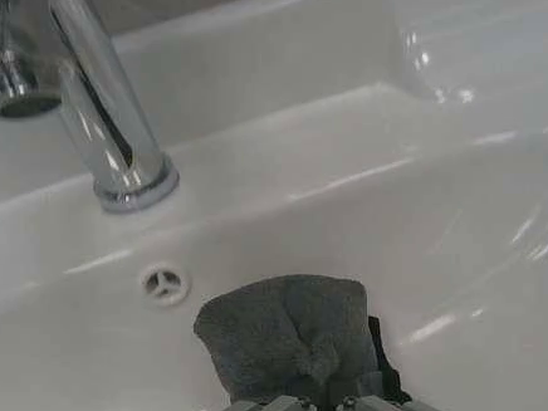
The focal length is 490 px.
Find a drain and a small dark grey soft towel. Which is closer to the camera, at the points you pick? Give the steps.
Drain: at (166, 285), depth ≈ 25.6 cm
Small dark grey soft towel: at (280, 336), depth ≈ 21.4 cm
Compare the depths: 21.4 < 25.6
Answer: small dark grey soft towel
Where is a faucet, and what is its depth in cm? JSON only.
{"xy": [34, 50], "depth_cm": 12.7}
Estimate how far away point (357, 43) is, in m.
0.300
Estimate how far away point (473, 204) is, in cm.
26.7
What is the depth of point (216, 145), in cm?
30.2
